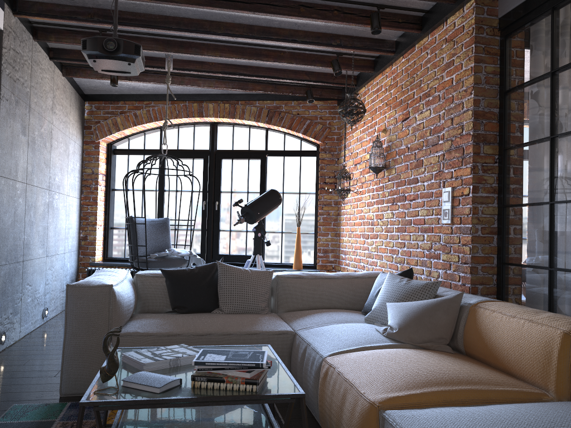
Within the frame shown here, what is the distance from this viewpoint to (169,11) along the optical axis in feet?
13.0

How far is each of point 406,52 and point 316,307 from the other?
2331 mm

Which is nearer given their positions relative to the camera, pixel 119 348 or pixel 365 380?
pixel 365 380

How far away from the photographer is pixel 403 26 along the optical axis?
3.89 meters

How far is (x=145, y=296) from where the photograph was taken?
11.8 ft

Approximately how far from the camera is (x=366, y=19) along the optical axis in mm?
3834

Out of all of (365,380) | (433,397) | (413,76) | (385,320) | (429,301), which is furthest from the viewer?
(413,76)

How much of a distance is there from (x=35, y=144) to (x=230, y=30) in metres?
2.05

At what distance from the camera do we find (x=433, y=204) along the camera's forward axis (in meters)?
3.75

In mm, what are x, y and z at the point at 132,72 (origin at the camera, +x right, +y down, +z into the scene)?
(-1173, -1107, 3788)

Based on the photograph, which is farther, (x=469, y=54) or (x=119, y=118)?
(x=119, y=118)

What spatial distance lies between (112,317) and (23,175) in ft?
6.50

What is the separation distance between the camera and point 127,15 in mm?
3983

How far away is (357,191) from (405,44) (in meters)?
1.71

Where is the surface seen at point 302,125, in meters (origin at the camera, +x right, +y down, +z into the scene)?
(0.21, -1.15, 6.19)

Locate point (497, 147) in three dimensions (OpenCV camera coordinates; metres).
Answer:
(1.41, -0.46, 3.29)

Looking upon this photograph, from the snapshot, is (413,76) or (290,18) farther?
(413,76)

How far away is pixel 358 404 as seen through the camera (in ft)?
6.35

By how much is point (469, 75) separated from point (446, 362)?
2.02m

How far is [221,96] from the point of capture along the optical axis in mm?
6310

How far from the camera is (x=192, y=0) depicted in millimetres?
3575

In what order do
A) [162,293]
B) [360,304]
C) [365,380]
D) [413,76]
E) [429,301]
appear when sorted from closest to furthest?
1. [365,380]
2. [429,301]
3. [162,293]
4. [360,304]
5. [413,76]

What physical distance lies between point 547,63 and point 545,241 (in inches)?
40.7
